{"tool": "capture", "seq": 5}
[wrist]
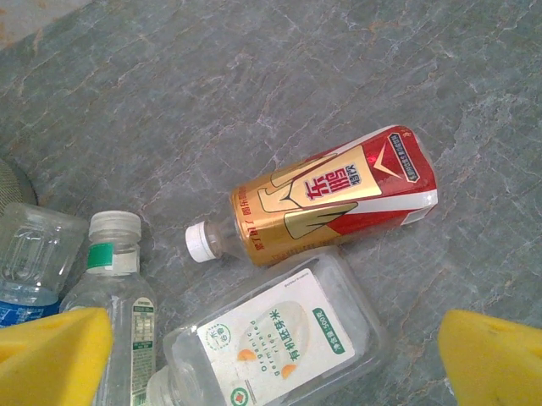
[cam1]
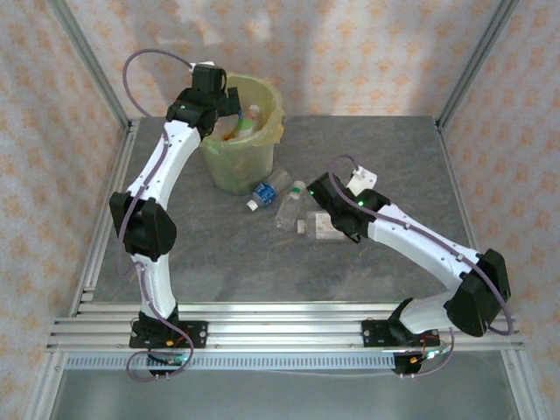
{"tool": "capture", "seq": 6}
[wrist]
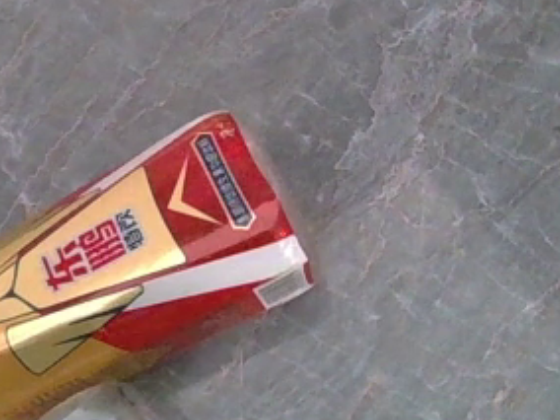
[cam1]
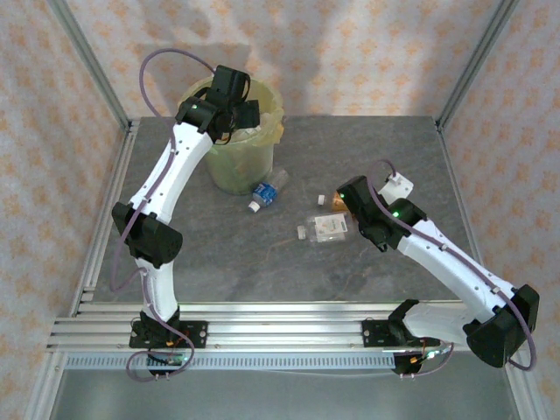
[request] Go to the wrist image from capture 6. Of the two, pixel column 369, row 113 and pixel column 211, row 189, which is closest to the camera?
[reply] Pixel column 211, row 189 is closest.
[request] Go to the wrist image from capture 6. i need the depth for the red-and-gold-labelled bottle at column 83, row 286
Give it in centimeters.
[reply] The red-and-gold-labelled bottle at column 83, row 286 sits about 25.3 centimetres away.
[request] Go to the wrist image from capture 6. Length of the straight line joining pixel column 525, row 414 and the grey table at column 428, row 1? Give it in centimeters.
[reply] 17.5 centimetres or so.
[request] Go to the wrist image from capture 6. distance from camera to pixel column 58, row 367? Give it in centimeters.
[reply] 25.7 centimetres from the camera.
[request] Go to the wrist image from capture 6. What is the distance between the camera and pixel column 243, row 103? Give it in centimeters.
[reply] The depth is 34.0 centimetres.
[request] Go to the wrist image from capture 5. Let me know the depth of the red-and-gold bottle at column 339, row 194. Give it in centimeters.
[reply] Looks like 22.0 centimetres.
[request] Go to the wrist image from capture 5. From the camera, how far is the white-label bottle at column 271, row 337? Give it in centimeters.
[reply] I'd estimate 21.2 centimetres.
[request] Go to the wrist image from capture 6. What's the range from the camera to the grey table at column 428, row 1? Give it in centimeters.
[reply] Its depth is about 34.5 centimetres.
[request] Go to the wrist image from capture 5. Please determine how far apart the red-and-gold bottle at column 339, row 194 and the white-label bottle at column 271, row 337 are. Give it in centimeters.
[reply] It comes to 10.3 centimetres.
